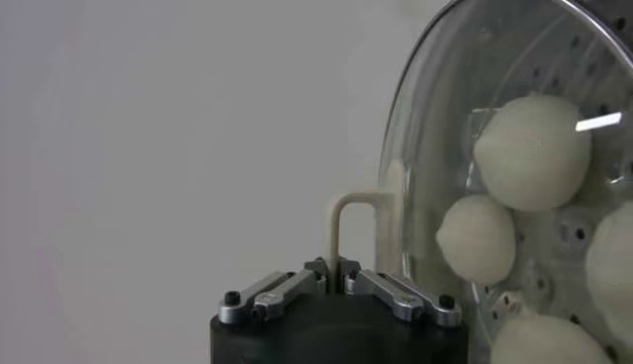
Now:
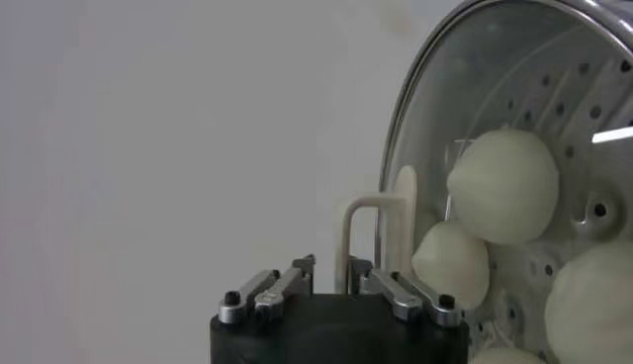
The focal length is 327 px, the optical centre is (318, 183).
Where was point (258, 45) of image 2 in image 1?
[270, 36]
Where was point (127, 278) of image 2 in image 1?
[145, 269]
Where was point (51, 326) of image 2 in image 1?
[73, 317]
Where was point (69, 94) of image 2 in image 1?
[85, 89]
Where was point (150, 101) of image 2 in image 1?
[165, 94]
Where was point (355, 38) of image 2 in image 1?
[366, 26]
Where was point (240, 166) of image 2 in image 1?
[254, 156]
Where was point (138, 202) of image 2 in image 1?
[155, 194]
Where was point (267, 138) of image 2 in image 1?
[280, 128]
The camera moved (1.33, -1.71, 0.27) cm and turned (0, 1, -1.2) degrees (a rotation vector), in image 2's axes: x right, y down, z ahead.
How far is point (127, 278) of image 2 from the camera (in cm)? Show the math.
Same point in image 1: (145, 269)
Lens distortion: small
Corrected for the turn = (145, 269) rotated by (0, -1, 1.2) degrees = (136, 266)
Disparity in y = 266 - 278 = -12 px
Pixels from centre = 266 - 183 = 83 px
Depth = (focal length · move down - pixels from centre · move ahead) / disparity = (327 · (-1.71) - 83 · 0.27) / (-12) = (-559.17 - 22.41) / (-12) = -581.58 / (-12) = 48.5 cm
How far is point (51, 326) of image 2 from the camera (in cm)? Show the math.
Same point in image 1: (73, 317)
Lens distortion: small
Corrected for the turn = (73, 317) rotated by (0, -1, 1.2) degrees = (61, 314)
Disparity in y = 314 - 326 = -12 px
Pixels from centre = 314 - 183 = 131 px
Depth = (focal length · move down - pixels from centre · move ahead) / disparity = (327 · (-1.71) - 131 · 0.27) / (-12) = (-559.17 - 35.37) / (-12) = -594.54 / (-12) = 49.5 cm
